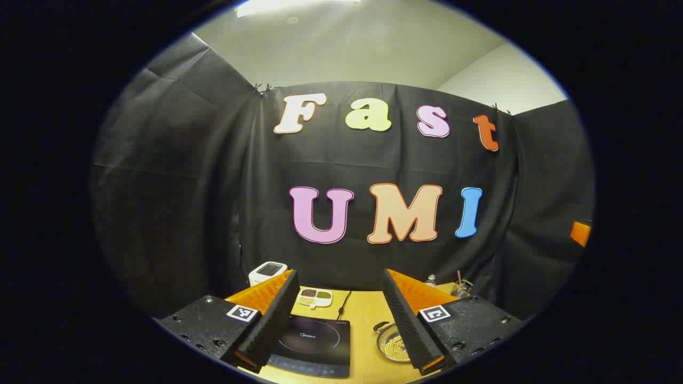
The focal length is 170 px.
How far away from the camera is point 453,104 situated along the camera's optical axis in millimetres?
787

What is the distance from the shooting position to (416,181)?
78.5 cm

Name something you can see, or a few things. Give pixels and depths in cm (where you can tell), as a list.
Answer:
- induction cooktop (314, 344)
- divided dish (315, 297): 68.0 cm
- pot (392, 344)
- desk (365, 320): 52.2 cm

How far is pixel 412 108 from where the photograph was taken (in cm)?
81.5

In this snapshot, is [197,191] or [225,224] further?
[225,224]

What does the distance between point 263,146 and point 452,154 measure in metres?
1.07

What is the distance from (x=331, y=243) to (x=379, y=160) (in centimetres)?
52.5

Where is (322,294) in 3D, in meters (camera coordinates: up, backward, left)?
(-0.569, -0.724, 0.098)

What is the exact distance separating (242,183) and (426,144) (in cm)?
104.7

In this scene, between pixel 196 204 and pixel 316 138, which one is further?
pixel 316 138

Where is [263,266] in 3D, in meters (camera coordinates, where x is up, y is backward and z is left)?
(-0.389, -0.685, 0.374)

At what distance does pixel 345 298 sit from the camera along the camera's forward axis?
2.344ft

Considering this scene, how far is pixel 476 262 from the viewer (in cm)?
73.0

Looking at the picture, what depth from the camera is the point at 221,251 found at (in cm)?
67.8

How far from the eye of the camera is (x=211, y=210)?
640mm

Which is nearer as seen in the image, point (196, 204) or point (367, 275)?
point (196, 204)

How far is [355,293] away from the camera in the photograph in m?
0.77

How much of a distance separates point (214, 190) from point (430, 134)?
116.8 centimetres
